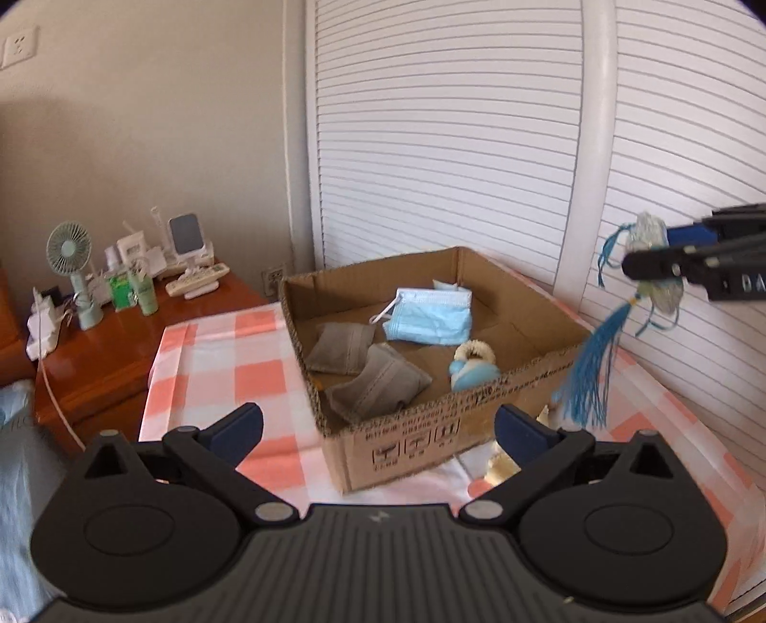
Quick one: is the open cardboard box located at (x=407, y=433) closer to the lens than the blue face mask, or farther?
(1) farther (2) closer
(2) closer
Say whether the open cardboard box located at (x=407, y=433) appears up or down from the blue face mask in the image.
(1) down (2) up
(1) down
Is the blue face mask broader than 3 centimetres?
(1) Yes (2) No
(1) Yes
Along the camera's axes, how far is it from the round blue soft toy located at (x=472, y=374) to the blue face mask located at (x=428, y=316) in each of left/right, up/down and forward/back?
(1) left: 2.3 centimetres / down: 4.9 centimetres / forward: 9.7 centimetres (2) left: 2.3 centimetres / up: 4.9 centimetres / forward: 9.7 centimetres (3) right: 2.3 centimetres / up: 4.9 centimetres / forward: 9.7 centimetres (4) right: 2.3 centimetres / down: 4.9 centimetres / forward: 9.7 centimetres
(2) left: 2.3 centimetres / up: 4.9 centimetres / forward: 9.7 centimetres
